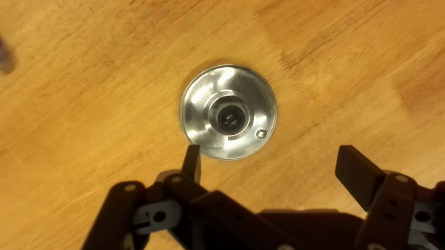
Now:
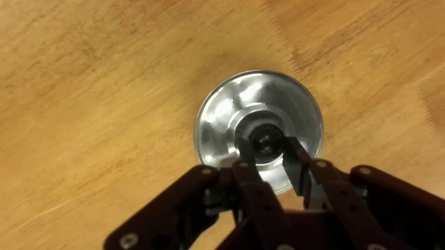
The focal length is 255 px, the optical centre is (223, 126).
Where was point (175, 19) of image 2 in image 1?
[179, 32]
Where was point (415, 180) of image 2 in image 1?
[392, 158]
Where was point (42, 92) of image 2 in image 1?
[72, 99]
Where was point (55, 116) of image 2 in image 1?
[84, 118]
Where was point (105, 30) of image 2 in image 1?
[121, 44]
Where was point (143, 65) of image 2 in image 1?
[155, 71]
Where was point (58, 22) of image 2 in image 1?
[82, 39]
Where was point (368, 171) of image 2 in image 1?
on the gripper
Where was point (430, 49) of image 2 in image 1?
[401, 45]
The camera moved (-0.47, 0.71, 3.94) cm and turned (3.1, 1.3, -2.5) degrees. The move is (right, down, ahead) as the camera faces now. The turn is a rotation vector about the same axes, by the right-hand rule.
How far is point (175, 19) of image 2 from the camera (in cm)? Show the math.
Match in image 1: (179, 32)
Lens distortion: small
Without the rotation = (179, 32) rotated by (-3.1, -1.3, 2.5) degrees = (178, 45)
Shift in y = 45 - 19 = 26 px
Pixels from centre = 45 - 126 = -81 px
Depth = (focal length * move down - pixels from centre * move ahead) / shift = (255 * 0.71 - (-81) * 3.94) / 26 = (181.05 - (-319.14)) / 26 = 500.19 / 26 = 19.2 cm
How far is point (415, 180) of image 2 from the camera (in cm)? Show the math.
Match in image 1: (392, 158)
Lens distortion: small
Without the rotation = (392, 158) rotated by (-3.1, -1.3, 2.5) degrees = (383, 179)
Shift in x = 383 - 415 = -32 px
Pixels from centre = 383 - 223 = 160 px
Depth = (focal length * move right - pixels from centre * move ahead) / shift = (255 * (-0.47) - 160 * 3.94) / (-32) = (-119.85 - 630.4) / (-32) = -750.25 / (-32) = 23.4 cm
